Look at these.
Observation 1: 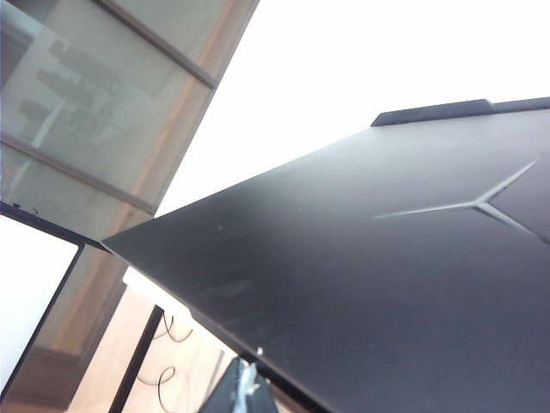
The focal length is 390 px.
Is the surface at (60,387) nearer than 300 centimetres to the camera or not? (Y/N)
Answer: Y
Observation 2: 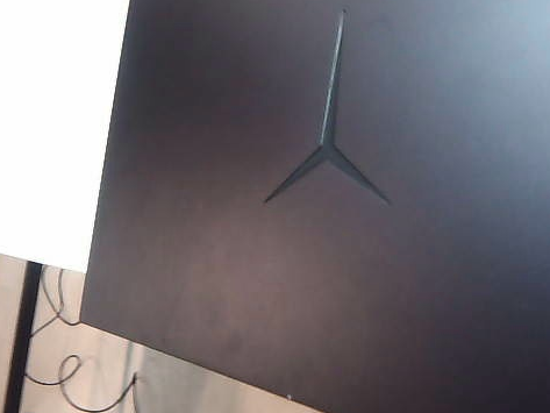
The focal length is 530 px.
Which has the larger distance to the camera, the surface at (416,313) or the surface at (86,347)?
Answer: surface at (86,347)
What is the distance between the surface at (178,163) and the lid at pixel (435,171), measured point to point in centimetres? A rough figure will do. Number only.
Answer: 15
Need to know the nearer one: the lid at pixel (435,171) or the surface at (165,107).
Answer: lid at pixel (435,171)
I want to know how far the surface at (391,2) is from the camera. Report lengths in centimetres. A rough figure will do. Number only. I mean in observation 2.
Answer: 20
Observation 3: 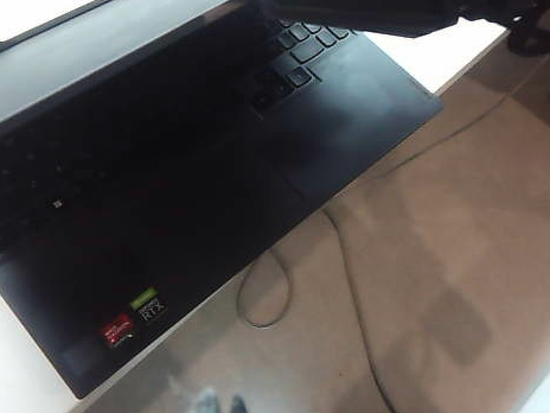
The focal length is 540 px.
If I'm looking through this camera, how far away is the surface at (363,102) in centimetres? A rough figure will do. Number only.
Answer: 45
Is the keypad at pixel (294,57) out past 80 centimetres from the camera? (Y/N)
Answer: N
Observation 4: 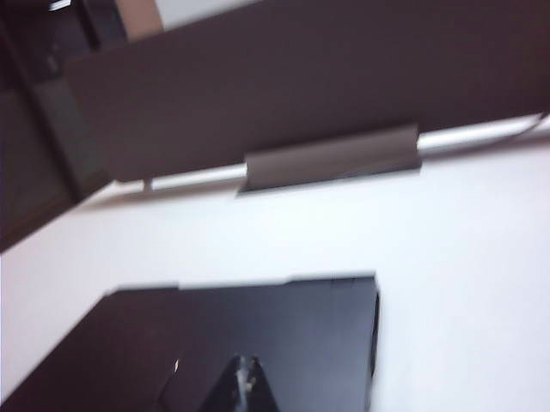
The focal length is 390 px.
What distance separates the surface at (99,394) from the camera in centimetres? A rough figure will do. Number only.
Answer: 37
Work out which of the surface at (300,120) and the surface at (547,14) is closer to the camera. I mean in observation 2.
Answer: surface at (547,14)
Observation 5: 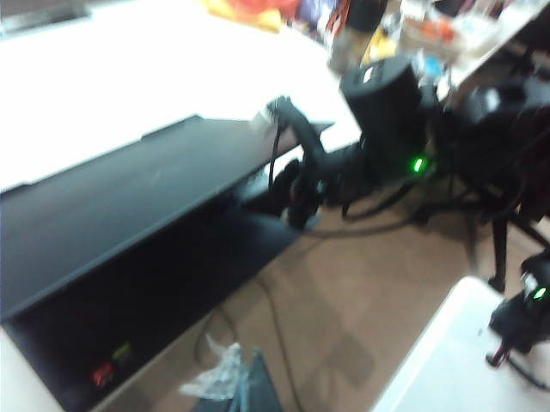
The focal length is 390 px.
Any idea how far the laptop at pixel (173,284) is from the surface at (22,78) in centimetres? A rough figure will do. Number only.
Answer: 42
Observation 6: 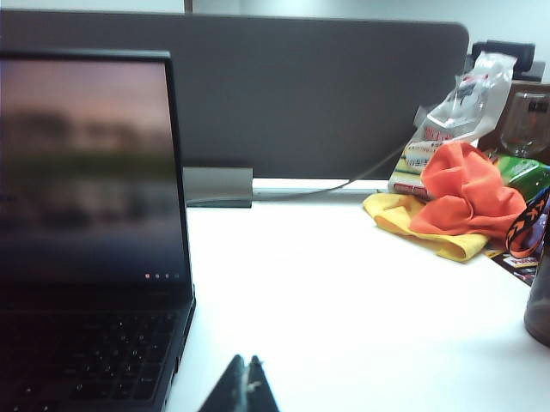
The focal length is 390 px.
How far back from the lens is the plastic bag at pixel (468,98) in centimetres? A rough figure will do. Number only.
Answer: 73
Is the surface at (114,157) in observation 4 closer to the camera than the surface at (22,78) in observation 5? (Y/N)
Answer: N
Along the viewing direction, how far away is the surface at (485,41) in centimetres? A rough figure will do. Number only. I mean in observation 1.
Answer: 33
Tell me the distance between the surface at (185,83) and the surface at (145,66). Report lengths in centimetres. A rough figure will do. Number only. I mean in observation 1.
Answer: 24
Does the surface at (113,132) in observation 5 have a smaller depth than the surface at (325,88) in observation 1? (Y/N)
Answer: N
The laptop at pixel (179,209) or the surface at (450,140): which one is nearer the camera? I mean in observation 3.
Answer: laptop at pixel (179,209)
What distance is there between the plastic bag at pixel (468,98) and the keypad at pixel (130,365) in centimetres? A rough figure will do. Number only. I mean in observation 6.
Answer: 70
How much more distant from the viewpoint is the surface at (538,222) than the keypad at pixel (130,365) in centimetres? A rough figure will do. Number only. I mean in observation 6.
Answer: 24
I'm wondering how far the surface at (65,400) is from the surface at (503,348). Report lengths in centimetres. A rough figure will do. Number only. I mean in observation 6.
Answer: 38
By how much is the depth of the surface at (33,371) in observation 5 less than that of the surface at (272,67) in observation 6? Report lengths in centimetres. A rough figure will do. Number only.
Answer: 40
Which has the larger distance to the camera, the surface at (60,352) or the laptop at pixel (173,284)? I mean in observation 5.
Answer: laptop at pixel (173,284)
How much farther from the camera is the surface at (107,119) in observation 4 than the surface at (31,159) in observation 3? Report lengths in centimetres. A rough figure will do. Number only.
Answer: 56
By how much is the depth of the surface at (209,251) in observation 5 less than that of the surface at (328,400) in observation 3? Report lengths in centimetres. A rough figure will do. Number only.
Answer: 62
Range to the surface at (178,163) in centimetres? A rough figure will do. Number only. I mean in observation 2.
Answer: 28
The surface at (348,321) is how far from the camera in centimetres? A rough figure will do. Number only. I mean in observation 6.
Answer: 41
